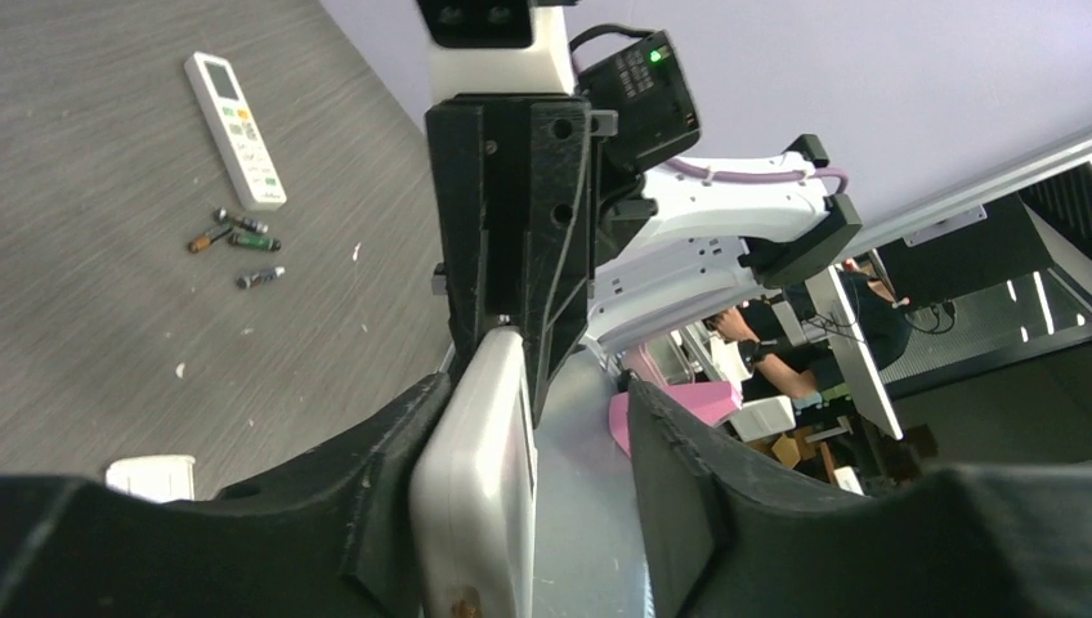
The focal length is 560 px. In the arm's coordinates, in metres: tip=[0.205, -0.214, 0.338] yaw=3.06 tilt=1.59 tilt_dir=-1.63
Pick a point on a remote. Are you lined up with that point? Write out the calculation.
Remote: at (478, 478)
Going straight down, the gripper lands at: (64, 593)
Offset right in the picture: about -0.028 m (measured parallel to the ground, though from here the point appears right of the landing spot)
Offset up in the picture: about -0.041 m (measured parallel to the ground, though from here the point appears above the landing spot)
Picture right, in the arm's axes = (cos(yaw), sin(yaw)) = (cos(3.06), sin(3.06)) = (-0.997, 0.082)
Picture up, in the arm's axes = (-sin(yaw), cos(yaw)) = (-0.082, -0.997)
Move = offset right * picture right + offset up * picture up = -0.028 * (-0.997, 0.082) + (-0.041) * (-0.082, -0.997) = (0.031, 0.039) m
Goal = tip + move = (0.205, -0.214) + (0.031, 0.039) = (0.236, -0.175) m
Length of the move = sqrt(0.031^2 + 0.039^2) = 0.050 m
Lined up (within 0.02 m)? 0.050 >= 0.02, so no
